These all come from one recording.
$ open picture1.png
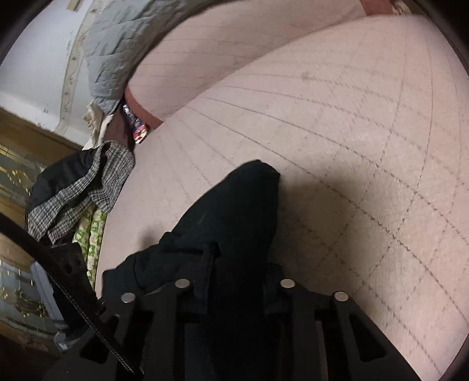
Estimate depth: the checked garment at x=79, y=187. About 477 mm.
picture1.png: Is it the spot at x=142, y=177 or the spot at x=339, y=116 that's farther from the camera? The spot at x=142, y=177 is deeper.
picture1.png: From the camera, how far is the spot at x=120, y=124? Maybe 505 mm.
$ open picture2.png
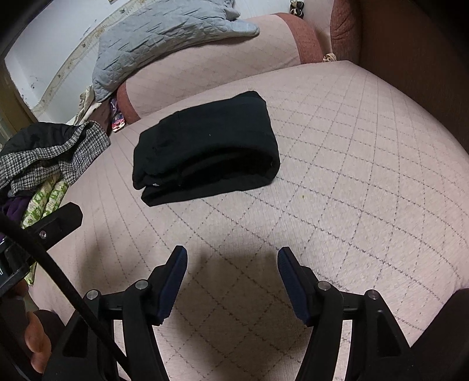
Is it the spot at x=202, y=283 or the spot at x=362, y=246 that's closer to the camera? The spot at x=362, y=246 is closest.
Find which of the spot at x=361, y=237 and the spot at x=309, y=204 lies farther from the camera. It's the spot at x=309, y=204.
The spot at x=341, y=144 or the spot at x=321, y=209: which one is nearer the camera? It looks like the spot at x=321, y=209 is nearer.
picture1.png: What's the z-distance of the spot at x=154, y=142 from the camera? Looks like 439 mm.
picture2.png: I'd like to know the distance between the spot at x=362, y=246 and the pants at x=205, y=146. The distance is about 168 mm.
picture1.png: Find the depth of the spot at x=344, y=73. I'd say 128 mm.
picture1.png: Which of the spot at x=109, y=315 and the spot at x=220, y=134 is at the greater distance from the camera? I think the spot at x=220, y=134.
